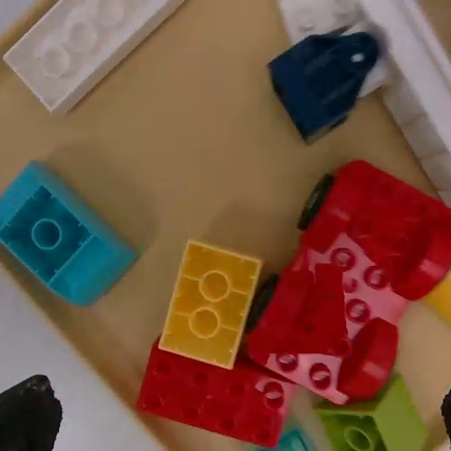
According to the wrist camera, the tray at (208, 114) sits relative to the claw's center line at 5 centimeters up.
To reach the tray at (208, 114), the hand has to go left.
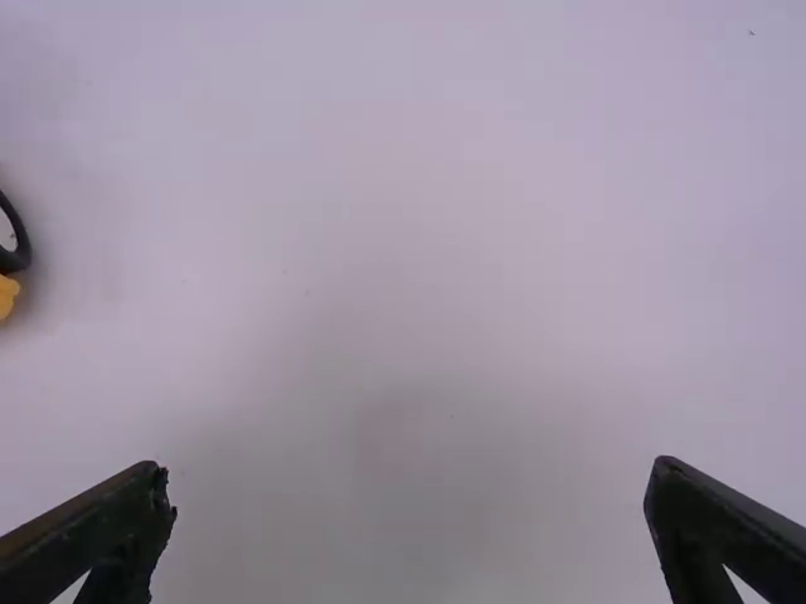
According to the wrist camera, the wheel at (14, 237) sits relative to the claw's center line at 3 centimeters up.
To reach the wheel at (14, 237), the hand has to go left.
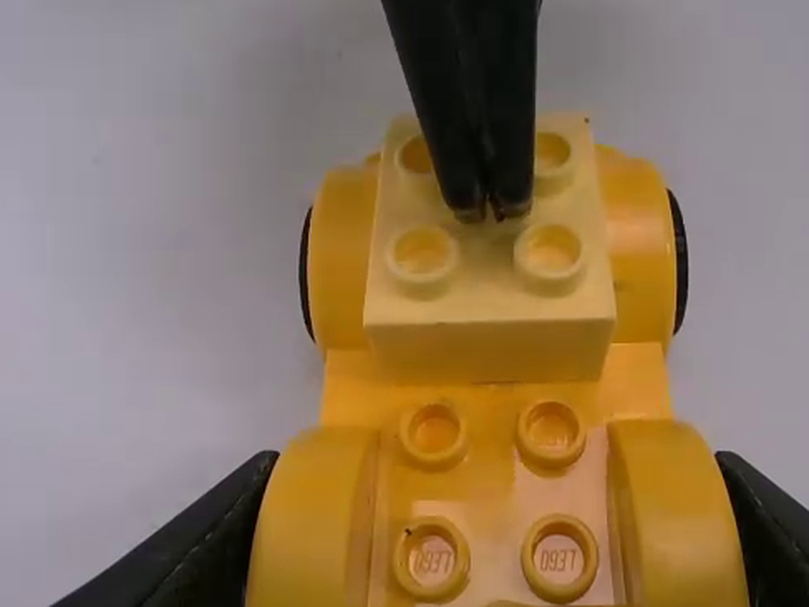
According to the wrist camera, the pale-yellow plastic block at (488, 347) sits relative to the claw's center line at 2 centimeters up.
